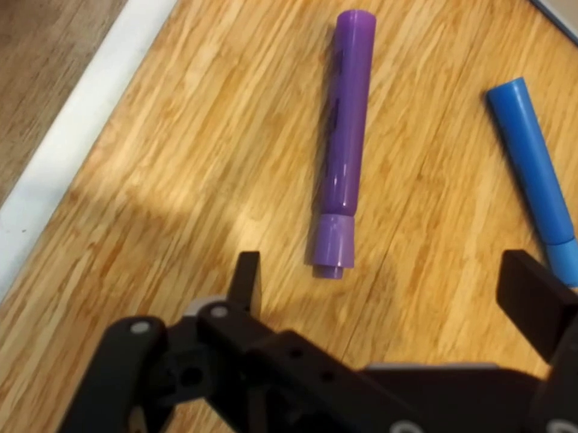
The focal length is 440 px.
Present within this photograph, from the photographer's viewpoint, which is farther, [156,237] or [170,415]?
[156,237]

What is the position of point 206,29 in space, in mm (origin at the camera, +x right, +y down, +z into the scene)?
(-35, -81, 192)

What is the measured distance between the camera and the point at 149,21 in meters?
0.190

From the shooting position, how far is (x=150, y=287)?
18.2cm

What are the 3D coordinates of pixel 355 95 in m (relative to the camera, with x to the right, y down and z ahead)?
(0.030, -0.054, 0.196)

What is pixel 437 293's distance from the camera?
0.228 m

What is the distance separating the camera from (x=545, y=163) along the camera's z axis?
0.235 meters

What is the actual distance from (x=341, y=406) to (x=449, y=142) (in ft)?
0.627

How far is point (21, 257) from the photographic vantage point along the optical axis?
0.173 metres

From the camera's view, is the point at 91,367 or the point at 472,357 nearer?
the point at 91,367

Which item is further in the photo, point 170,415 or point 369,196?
point 369,196

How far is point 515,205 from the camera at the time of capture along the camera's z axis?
24.8cm

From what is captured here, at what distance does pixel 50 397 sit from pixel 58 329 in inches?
1.01

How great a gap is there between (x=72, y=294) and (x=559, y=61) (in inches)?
11.38

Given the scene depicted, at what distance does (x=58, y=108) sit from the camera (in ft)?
2.891

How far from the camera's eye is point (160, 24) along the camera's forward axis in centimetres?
19.1

